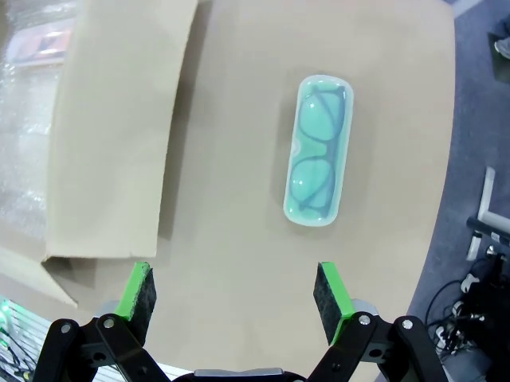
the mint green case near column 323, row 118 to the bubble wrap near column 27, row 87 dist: 42.5 cm
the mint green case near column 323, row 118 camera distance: 29.2 cm
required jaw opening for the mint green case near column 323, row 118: 5.9 cm
